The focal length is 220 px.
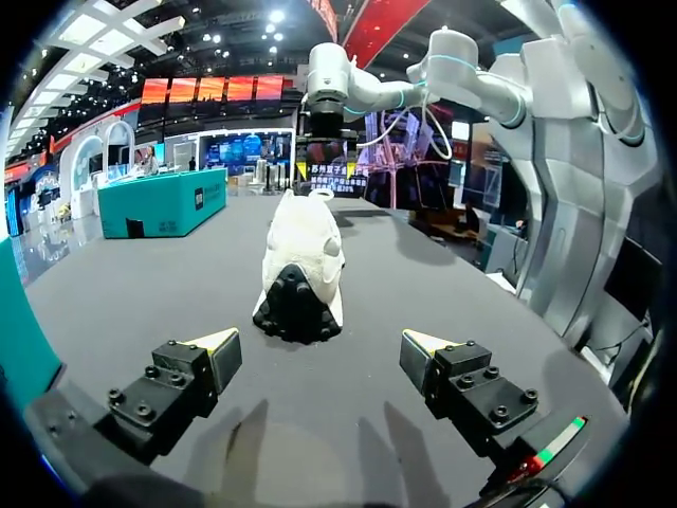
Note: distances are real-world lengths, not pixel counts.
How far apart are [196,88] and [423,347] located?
6.557 metres

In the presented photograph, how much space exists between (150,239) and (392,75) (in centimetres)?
586.9

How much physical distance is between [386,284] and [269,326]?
0.182m

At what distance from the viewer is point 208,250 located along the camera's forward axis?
1.240ft

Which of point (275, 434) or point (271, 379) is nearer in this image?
point (275, 434)

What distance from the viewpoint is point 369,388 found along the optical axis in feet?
0.496

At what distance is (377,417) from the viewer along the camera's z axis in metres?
0.126

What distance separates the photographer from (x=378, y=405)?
0.446ft

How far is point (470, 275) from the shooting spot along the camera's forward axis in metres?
0.354

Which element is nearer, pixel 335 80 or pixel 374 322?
pixel 374 322

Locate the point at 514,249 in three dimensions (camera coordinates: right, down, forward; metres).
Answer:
(0.923, -0.021, 0.849)

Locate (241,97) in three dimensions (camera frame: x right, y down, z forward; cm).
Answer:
(-224.9, -390.6, 430.7)

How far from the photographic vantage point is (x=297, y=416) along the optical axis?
125 millimetres

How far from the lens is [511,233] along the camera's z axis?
2.969 ft

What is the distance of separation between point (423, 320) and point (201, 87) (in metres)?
6.501

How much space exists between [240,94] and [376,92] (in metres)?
5.722

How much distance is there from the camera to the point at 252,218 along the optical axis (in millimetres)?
609

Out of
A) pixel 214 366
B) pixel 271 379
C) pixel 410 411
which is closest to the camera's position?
pixel 214 366

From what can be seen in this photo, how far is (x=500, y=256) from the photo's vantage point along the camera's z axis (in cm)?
95.6

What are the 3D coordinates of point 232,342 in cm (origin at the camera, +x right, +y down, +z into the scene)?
(-4.5, 4.1, 8.9)

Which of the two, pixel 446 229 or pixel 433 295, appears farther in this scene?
pixel 446 229

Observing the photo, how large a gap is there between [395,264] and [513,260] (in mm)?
938

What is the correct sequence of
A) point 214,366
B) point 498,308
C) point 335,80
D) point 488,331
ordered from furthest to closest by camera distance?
point 335,80 > point 498,308 > point 488,331 > point 214,366
